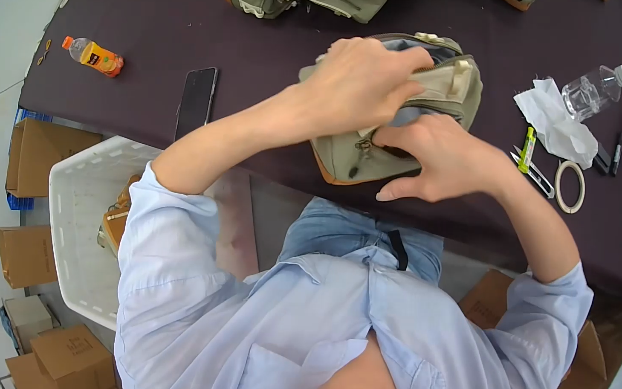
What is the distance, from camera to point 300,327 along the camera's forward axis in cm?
20.7

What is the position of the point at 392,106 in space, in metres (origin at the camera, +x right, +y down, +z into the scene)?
(0.069, -0.073, 0.204)

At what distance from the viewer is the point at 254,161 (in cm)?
61.0

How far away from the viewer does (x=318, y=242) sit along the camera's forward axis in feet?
1.785

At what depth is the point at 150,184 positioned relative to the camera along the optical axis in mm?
245

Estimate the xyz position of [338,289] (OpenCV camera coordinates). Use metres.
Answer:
(0.028, 0.097, 0.253)

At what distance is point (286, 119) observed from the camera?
0.200 metres

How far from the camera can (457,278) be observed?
1072 mm

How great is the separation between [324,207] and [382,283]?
32.7 cm

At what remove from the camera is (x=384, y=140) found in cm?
24.4

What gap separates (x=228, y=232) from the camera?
92.0 cm

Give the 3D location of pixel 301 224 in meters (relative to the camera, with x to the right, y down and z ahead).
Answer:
(-0.022, 0.066, 0.584)

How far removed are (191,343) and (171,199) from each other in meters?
0.150

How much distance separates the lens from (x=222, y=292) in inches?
10.33
